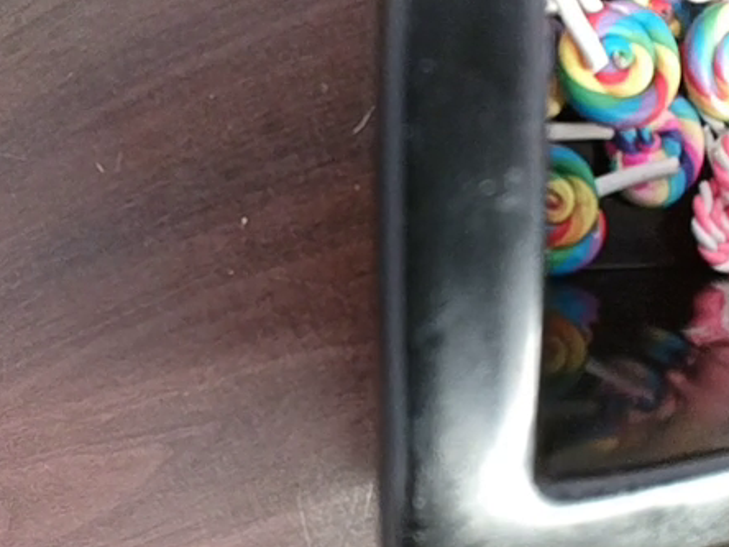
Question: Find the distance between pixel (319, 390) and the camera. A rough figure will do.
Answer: approx. 15 cm

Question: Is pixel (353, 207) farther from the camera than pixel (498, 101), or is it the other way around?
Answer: pixel (353, 207)

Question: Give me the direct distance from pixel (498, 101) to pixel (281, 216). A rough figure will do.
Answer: approx. 12 cm

